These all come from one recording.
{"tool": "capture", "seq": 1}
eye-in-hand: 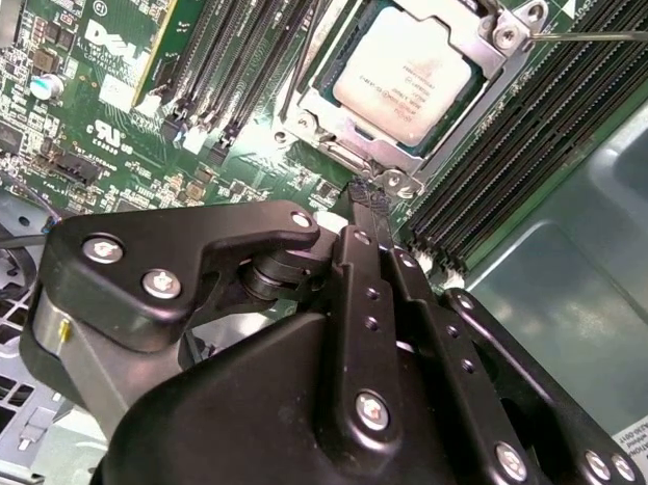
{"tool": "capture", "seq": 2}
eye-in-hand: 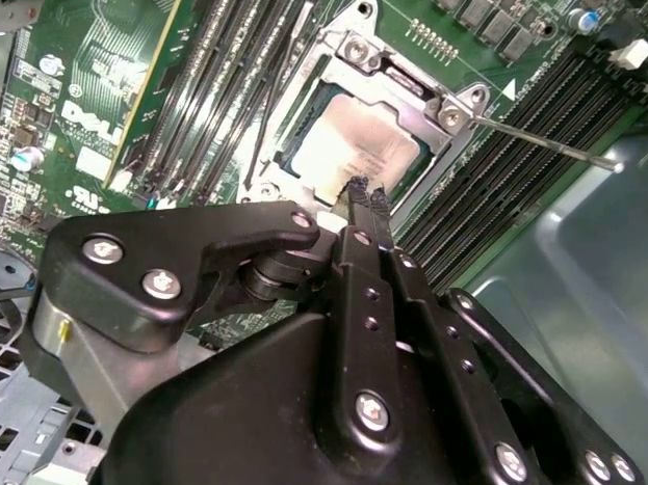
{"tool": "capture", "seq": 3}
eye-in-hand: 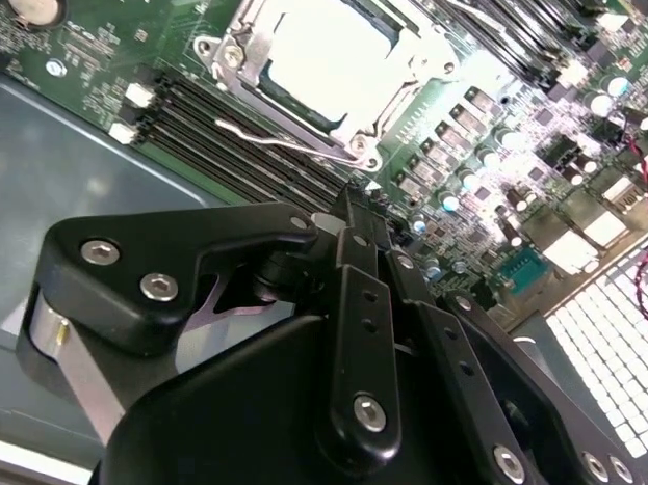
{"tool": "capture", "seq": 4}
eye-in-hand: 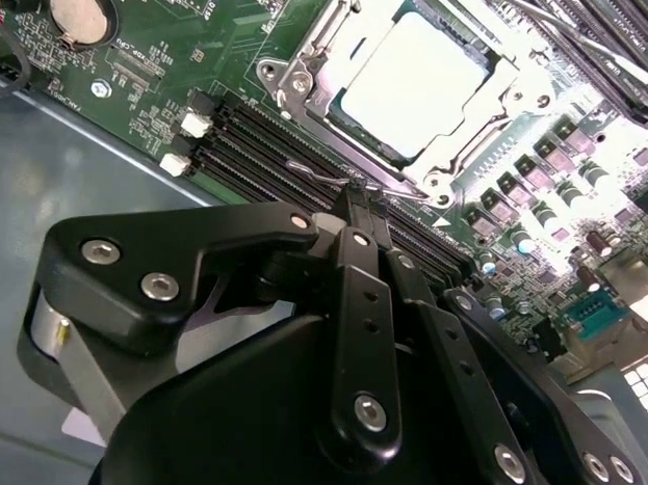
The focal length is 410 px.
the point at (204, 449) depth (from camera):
5.5 centimeters
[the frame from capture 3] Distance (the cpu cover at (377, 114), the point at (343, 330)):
13.8 centimeters
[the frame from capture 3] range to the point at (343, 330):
7.7 centimeters
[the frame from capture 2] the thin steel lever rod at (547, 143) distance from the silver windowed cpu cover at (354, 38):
7.7 centimeters
